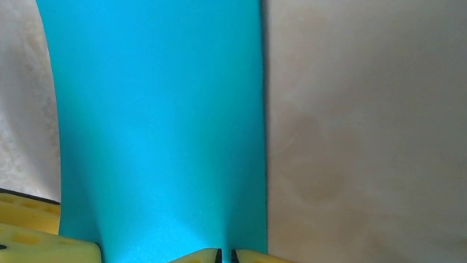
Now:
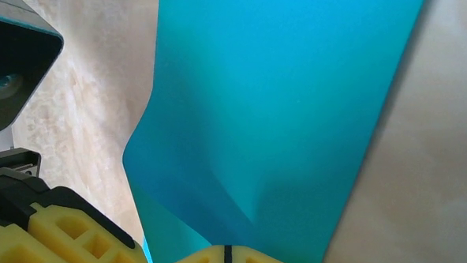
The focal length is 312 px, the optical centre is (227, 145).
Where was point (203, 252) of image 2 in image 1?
on the gripper
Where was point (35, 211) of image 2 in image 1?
moved
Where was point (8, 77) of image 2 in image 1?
out of view
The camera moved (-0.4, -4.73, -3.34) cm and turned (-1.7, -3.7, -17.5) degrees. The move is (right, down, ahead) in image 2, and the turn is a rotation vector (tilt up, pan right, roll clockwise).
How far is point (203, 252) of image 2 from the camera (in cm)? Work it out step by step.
Same point in image 1: it moves with the camera, so can't triangulate
Estimated depth: about 8.5 cm
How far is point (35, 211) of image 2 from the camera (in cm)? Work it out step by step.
Same point in image 1: it moved, so can't triangulate
Estimated depth: about 10.6 cm
